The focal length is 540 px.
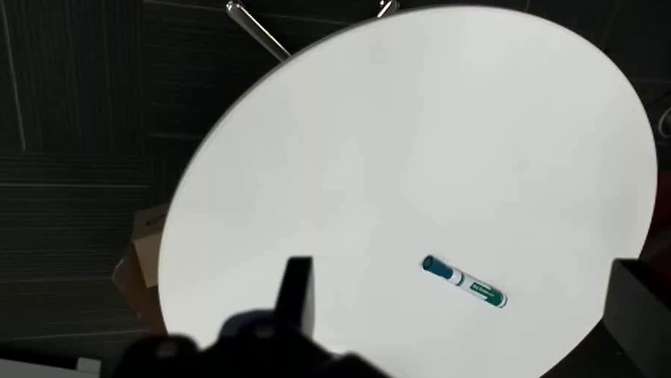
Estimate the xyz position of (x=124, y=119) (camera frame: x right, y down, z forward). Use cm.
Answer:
(-43.8, -14.3, 116.4)

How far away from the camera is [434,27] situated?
495 millimetres

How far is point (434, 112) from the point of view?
0.54m

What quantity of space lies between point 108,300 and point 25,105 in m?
0.50

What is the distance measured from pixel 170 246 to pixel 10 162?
2.596 ft

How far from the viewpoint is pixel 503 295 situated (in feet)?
2.25

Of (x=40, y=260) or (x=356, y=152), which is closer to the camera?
(x=356, y=152)

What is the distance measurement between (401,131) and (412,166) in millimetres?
44

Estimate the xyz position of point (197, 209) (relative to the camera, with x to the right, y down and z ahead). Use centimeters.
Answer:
(-13.3, 2.0, 53.1)

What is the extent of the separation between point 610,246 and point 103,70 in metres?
0.97

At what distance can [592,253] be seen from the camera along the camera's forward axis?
68.8 centimetres

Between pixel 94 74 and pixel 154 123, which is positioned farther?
pixel 154 123

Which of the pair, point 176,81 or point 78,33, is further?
point 176,81

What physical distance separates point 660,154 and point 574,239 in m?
1.23

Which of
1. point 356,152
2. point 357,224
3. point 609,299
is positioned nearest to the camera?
point 609,299

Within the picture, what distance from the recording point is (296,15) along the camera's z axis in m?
1.16

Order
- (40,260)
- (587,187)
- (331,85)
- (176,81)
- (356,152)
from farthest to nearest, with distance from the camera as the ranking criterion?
(40,260), (176,81), (587,187), (356,152), (331,85)

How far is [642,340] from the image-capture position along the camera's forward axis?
0.446 feet

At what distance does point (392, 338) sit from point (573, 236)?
0.852 ft

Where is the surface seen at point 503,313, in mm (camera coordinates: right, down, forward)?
(221, 165, 704)

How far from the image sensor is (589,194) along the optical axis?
638 mm

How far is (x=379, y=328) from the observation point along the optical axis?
26.22 inches

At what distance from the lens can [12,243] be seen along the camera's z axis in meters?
1.22
